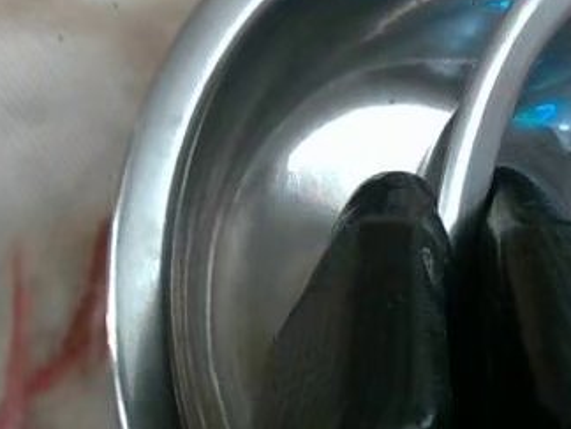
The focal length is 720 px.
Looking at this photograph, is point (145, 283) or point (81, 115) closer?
point (145, 283)

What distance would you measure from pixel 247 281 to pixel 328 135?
3.6 cm

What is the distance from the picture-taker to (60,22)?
0.466 ft

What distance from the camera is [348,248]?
0.236 feet

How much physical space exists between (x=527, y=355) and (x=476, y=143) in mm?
32

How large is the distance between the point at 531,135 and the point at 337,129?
0.042 metres

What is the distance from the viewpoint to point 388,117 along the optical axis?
0.515 feet

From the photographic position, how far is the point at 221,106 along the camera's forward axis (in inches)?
4.71

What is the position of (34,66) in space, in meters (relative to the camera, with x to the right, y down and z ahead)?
(-0.046, -0.028, 0.137)

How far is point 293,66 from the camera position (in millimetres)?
137

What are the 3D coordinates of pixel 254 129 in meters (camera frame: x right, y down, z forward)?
(-0.006, -0.016, 0.138)

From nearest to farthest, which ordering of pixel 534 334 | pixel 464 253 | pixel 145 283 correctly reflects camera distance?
pixel 534 334, pixel 464 253, pixel 145 283

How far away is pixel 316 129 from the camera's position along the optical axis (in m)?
0.150

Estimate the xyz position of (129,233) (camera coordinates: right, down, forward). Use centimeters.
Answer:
(-2.2, 0.3, 10.6)

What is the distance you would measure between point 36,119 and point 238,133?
0.036m

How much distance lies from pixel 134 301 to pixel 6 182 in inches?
1.62

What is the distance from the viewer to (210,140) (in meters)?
0.119

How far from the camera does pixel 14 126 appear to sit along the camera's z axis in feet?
0.436

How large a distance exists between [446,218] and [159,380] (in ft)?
0.152

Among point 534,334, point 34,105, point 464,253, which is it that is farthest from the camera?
point 34,105

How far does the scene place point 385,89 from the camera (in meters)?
0.156

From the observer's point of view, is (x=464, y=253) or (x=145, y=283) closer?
(x=464, y=253)

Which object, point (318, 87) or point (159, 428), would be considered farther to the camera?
point (318, 87)
